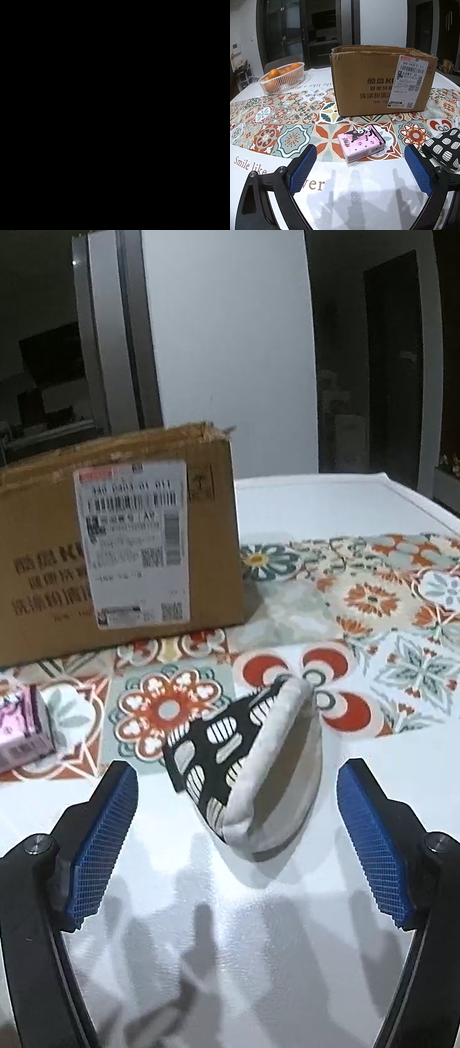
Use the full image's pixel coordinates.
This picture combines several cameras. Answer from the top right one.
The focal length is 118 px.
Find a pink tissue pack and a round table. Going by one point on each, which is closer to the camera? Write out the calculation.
Pink tissue pack: pixel (362, 145), depth ≈ 18.1 cm
Round table: pixel (362, 203), depth ≈ 13.1 cm
Compare the depths: 13.1 < 18.1
Closer: round table
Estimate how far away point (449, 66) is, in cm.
174.1
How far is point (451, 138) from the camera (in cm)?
16.1
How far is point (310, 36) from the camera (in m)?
2.798
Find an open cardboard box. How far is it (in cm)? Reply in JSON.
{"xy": [381, 82], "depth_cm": 22.9}
